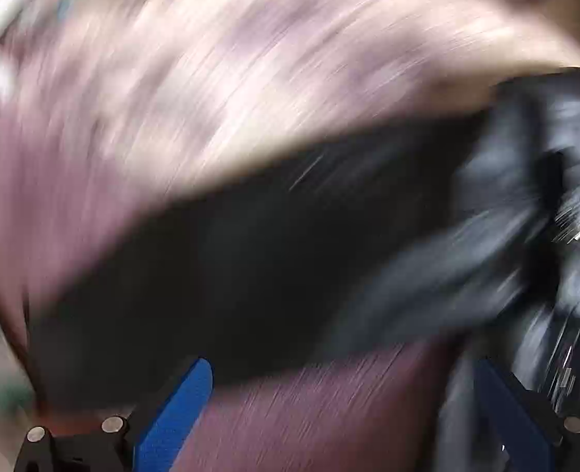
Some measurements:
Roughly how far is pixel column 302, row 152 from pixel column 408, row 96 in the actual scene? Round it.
7 centimeters
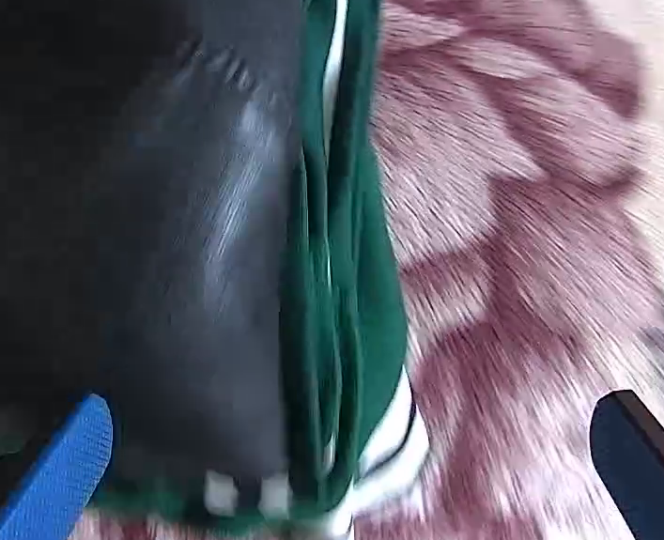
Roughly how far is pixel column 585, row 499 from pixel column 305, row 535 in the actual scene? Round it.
8 centimeters
